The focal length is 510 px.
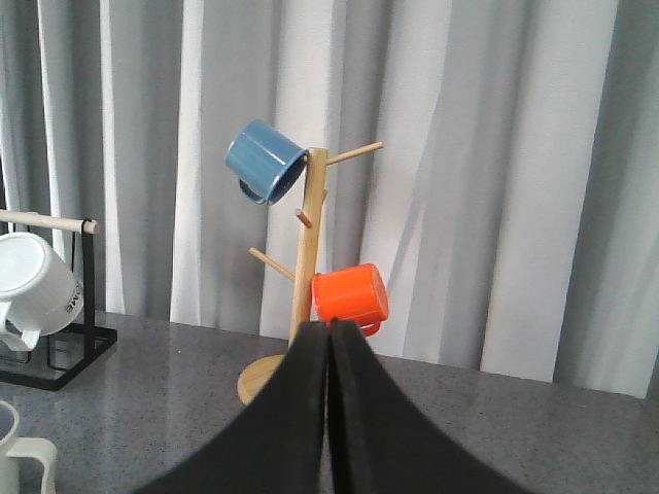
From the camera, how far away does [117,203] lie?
0.72 meters

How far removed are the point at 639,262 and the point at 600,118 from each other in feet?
0.60

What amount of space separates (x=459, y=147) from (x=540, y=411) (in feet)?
1.10

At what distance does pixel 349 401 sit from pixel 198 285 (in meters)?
0.68

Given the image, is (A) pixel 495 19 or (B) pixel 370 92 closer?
(A) pixel 495 19

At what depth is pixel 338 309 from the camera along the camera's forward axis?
536 mm

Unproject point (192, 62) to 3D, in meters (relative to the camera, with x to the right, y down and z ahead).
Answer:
(-0.168, -0.216, 0.639)

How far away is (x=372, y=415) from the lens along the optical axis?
75 mm

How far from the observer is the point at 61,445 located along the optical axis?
0.48 meters

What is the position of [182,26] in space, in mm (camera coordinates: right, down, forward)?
(-178, -259, 634)

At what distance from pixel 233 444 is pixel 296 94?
0.63 m

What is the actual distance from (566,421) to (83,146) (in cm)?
74.1

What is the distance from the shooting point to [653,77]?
0.59 metres

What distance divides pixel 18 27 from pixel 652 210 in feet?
2.83

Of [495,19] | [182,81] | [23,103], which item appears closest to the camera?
[495,19]

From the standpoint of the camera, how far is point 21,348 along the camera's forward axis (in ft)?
1.76

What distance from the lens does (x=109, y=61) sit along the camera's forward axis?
2.224 ft

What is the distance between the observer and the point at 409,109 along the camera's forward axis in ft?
2.06

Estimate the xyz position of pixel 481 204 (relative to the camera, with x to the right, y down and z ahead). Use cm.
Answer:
(20.4, -4.0, 66.7)

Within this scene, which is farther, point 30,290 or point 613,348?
point 613,348

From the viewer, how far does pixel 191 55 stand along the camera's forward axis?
0.64 metres

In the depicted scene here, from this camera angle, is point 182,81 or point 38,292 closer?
point 38,292

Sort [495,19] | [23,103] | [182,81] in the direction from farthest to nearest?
[23,103] → [182,81] → [495,19]
